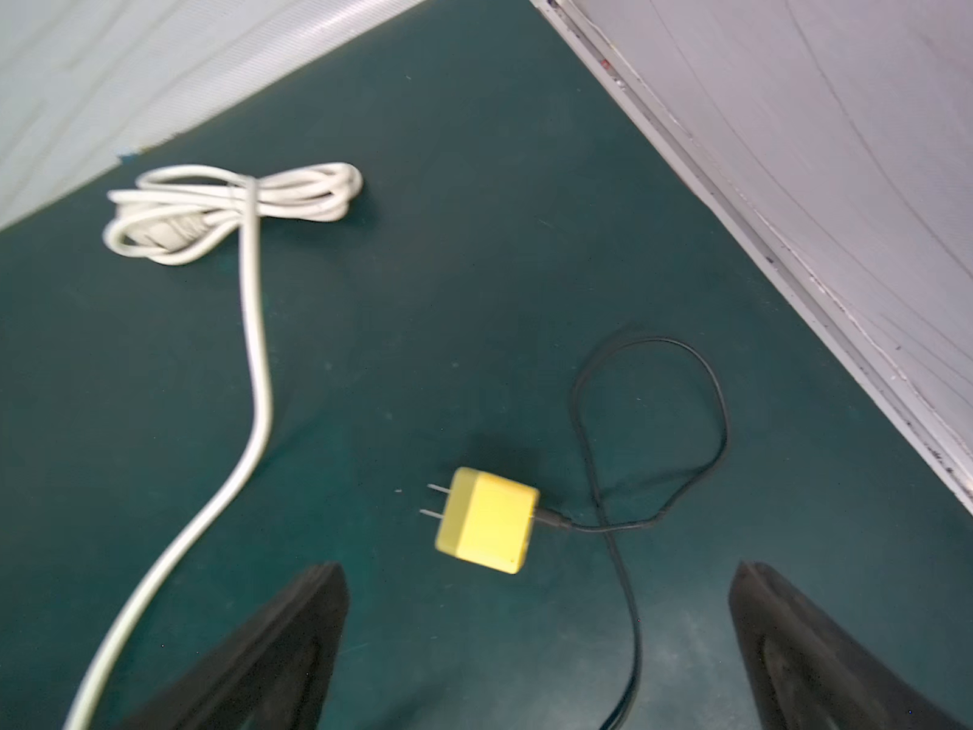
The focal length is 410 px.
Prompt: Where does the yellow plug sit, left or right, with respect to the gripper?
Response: Left.

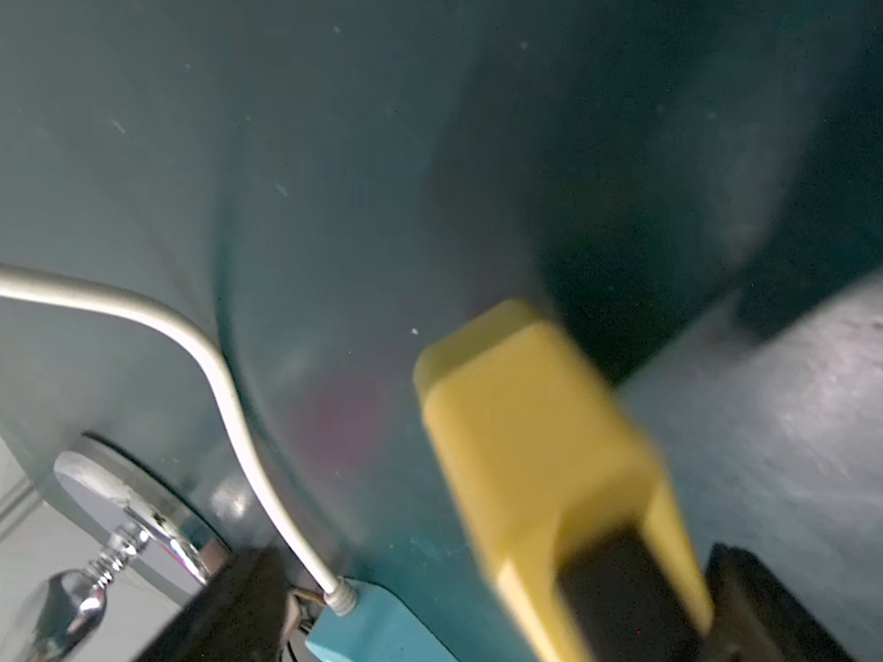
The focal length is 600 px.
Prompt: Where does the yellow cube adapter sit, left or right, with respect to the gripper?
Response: Right.

